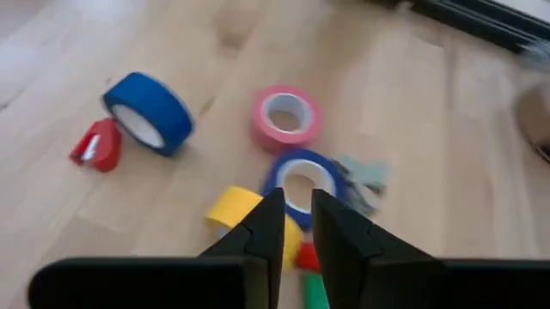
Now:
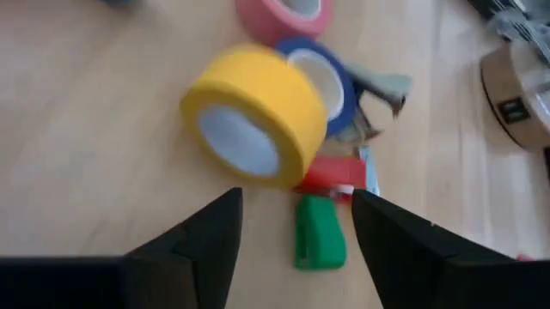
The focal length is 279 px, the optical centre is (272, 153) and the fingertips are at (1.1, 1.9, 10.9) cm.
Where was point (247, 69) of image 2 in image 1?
[232, 205]
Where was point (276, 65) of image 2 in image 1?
[250, 197]
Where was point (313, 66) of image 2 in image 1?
[306, 167]
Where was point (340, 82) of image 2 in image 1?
[330, 174]
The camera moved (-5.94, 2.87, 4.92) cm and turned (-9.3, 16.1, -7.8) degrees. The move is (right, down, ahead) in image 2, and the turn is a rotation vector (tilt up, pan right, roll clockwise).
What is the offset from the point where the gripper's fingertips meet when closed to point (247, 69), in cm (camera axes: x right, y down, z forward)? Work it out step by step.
Match in image 1: (232, 205)
Lens distortion: small
Without the rotation = (232, 205) rotated by (9.3, -16.1, 7.8) degrees = (143, 150)
Parallax in x = 143 - 247 = -104 px
Pixels from centre = 143 - 272 = -129 px
Depth = (focal length * move right - pixels from centre * move ahead) / parallax = (279 * (-5.94) - (-129) * 4.92) / (-104) = (-1657.26 - (-634.68)) / (-104) = -1022.58 / (-104) = 9.8 cm
Right of the camera = (x - centre x) * depth / focal length = (247 - 272) * 9.8 / 279 = -0.9 cm
Down from the camera = (y - centre y) * depth / focal length = (69 - 153) * 9.8 / 279 = -3.0 cm
Offset = (right, down, depth) - fingertips = (-0.9, -3.0, 9.8) - (1.1, 1.9, 10.9) = (-2.0, -4.9, -1.1) cm
Is that point where the fingertips would close? no
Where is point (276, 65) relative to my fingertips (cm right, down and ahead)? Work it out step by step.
Match in image 1: (250, 197)
Lens distortion: small
Without the rotation = (250, 197) rotated by (9.3, -16.1, 7.8) degrees = (165, 143)
Parallax in x = 165 - 276 = -111 px
Pixels from centre = 165 - 272 = -107 px
Depth = (focal length * move right - pixels from centre * move ahead) / parallax = (279 * (-5.94) - (-107) * 4.92) / (-111) = (-1657.26 - (-526.44)) / (-111) = -1130.82 / (-111) = 10.2 cm
Right of the camera = (x - centre x) * depth / focal length = (276 - 272) * 10.2 / 279 = 0.1 cm
Down from the camera = (y - centre y) * depth / focal length = (65 - 153) * 10.2 / 279 = -3.2 cm
Offset = (right, down, depth) - fingertips = (0.1, -3.2, 10.2) - (1.1, 1.9, 10.9) = (-1.0, -5.1, -0.7) cm
Is that point where the fingertips would close? no
